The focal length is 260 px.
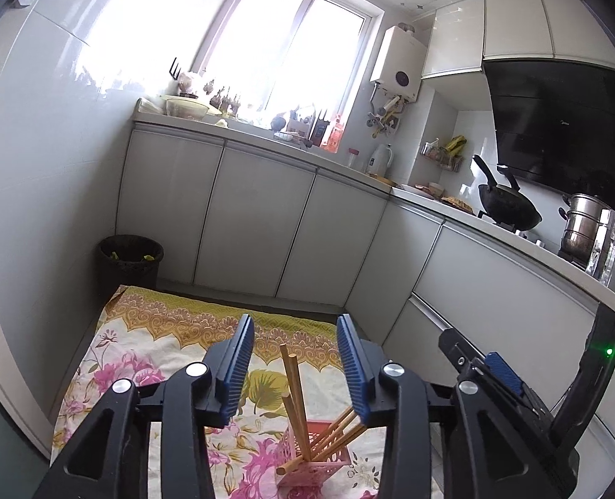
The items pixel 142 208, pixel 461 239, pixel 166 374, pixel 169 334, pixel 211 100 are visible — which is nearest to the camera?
pixel 166 374

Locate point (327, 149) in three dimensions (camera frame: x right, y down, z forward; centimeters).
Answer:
(13.7, -67.1, 163.2)

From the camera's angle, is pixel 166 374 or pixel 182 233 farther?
pixel 182 233

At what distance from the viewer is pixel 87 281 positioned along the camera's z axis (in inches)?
25.43

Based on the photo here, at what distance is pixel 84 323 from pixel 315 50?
2.05 metres

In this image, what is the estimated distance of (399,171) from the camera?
5.199ft

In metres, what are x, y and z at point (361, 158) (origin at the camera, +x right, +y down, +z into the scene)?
(0.377, -0.624, 1.664)

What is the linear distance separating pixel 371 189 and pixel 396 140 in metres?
0.75

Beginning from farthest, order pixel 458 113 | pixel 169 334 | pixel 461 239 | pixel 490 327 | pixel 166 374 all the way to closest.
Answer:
pixel 458 113
pixel 461 239
pixel 490 327
pixel 169 334
pixel 166 374

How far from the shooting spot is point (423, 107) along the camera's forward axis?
142.7 cm

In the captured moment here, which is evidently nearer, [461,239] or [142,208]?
[461,239]

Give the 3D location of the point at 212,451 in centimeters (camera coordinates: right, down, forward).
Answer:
(-13.8, 30.0, 27.2)

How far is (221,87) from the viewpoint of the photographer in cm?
130.2

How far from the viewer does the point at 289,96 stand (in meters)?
1.52

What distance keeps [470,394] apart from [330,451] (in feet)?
0.95

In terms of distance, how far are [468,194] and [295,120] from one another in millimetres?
1178

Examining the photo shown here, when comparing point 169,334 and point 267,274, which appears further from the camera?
point 267,274

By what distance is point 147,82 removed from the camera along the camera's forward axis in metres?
0.73

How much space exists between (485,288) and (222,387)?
2.831ft

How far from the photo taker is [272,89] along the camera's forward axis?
4.818 ft

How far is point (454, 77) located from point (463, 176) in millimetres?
642

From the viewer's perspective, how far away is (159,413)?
2.26 inches

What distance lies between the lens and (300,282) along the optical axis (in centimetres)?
127.3
